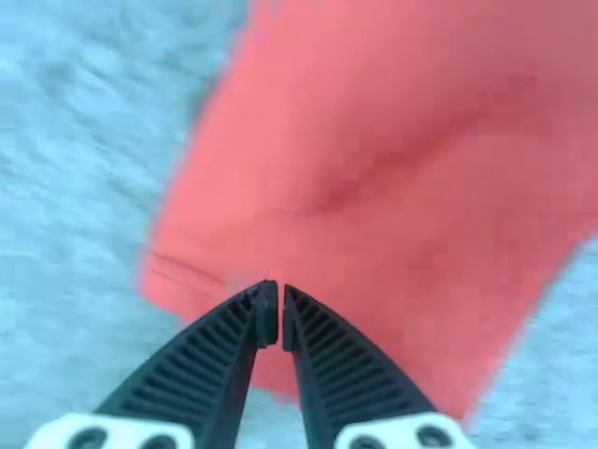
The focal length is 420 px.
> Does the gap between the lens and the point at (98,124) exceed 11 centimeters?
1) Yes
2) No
1) Yes
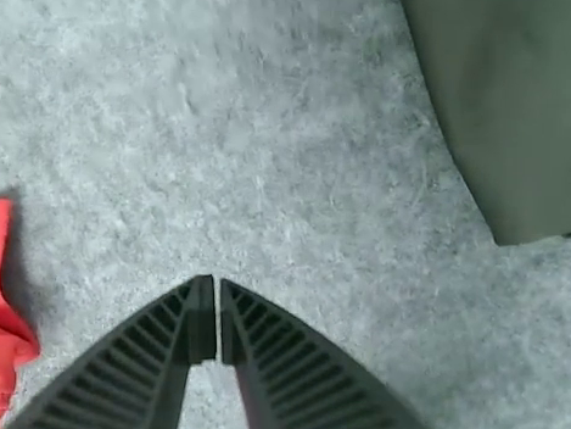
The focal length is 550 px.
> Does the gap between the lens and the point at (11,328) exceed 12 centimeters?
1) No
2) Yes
2) Yes
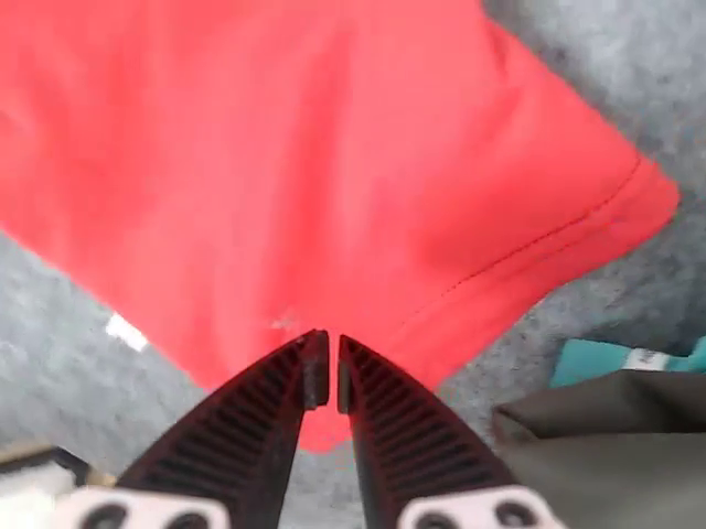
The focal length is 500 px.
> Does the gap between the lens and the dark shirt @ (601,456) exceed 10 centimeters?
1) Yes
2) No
1) Yes
